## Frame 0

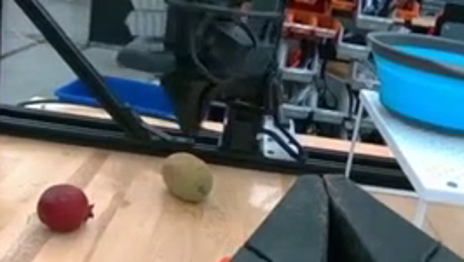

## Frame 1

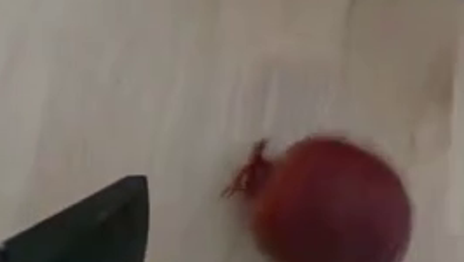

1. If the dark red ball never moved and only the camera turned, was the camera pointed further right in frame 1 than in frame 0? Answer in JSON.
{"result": "no"}
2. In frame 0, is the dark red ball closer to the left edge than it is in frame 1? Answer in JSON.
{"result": "yes"}
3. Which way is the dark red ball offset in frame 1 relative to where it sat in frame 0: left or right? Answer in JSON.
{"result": "right"}
